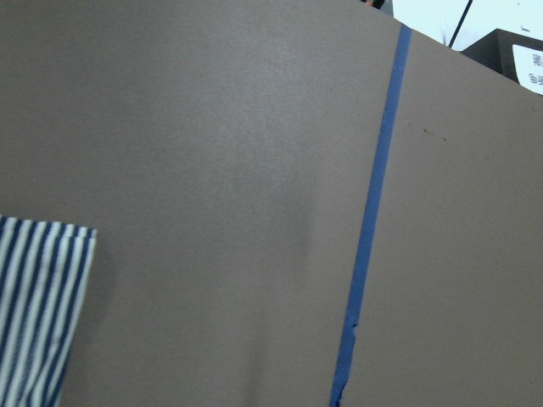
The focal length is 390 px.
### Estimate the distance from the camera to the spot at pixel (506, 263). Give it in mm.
roughly 291 mm

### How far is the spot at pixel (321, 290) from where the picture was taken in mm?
roughly 257 mm

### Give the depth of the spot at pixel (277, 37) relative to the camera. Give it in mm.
roughly 292 mm

